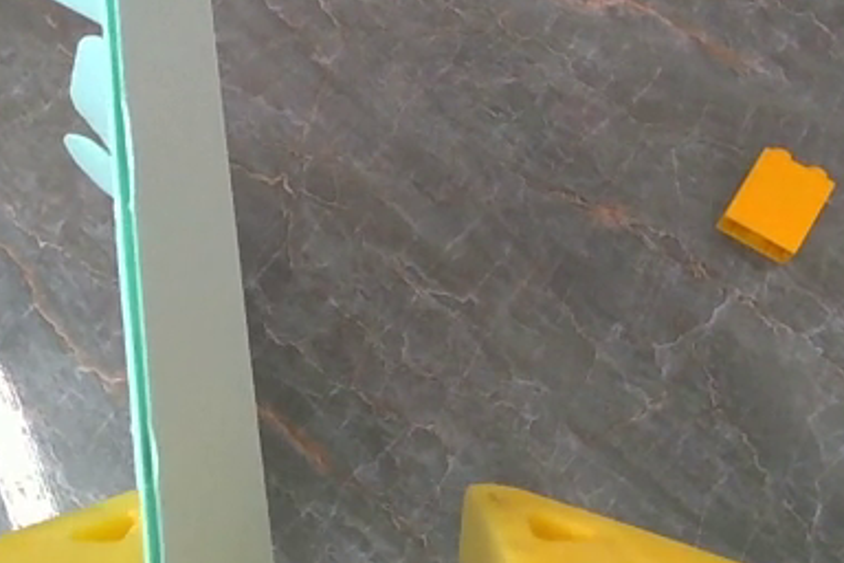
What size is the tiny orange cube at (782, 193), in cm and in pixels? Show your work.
Physical size ≈ 4.2 cm
Endpoints: (753, 246), (799, 164)
Apparent size = √((799 - 753)² + (246 - 164)²) = 94 px
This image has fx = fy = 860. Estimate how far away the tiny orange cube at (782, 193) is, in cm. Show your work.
Distance from the camera = focal length × physical size / apparent size = 860 × 4.2 / 94 = 38.4 cm
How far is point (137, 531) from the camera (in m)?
0.079
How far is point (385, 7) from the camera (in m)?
0.443
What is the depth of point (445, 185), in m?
0.404
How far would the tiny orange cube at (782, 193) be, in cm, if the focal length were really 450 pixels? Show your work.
Distance from the camera = focal length × physical size / apparent size = 450 × 4.2 / 94 = 20.1 cm
